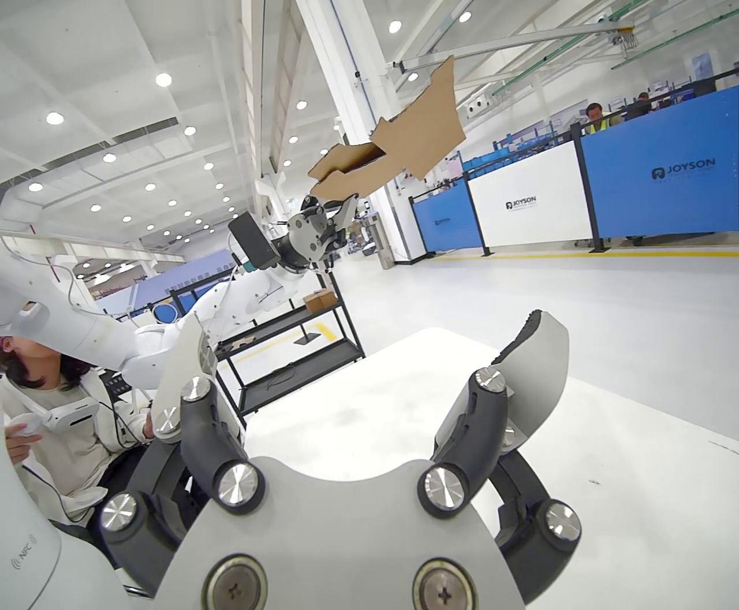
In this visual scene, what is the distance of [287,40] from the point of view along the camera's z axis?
3472mm

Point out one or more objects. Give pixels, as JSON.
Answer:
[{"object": "black metal shelf rack", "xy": [300, 346]}, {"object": "carton", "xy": [398, 153]}]

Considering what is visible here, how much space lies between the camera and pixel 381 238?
15.275 ft

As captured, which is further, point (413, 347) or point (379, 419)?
point (413, 347)

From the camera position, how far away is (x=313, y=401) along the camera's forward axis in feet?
2.27

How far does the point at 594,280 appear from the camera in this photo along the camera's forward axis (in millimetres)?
1957

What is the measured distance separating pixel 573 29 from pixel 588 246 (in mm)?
3156

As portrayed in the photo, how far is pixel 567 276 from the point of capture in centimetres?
217.7

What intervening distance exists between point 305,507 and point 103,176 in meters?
5.78

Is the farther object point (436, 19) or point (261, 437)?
point (436, 19)

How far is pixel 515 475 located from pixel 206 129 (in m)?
5.53

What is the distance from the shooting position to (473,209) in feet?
11.36

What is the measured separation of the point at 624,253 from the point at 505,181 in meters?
1.36

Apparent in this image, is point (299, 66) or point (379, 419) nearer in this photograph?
point (379, 419)

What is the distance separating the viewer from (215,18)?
281.3 centimetres

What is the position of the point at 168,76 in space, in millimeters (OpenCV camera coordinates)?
(-2177, -2709, 3163)

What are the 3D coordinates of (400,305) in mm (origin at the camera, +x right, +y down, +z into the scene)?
(526, 69, 2992)

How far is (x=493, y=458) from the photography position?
0.222 ft
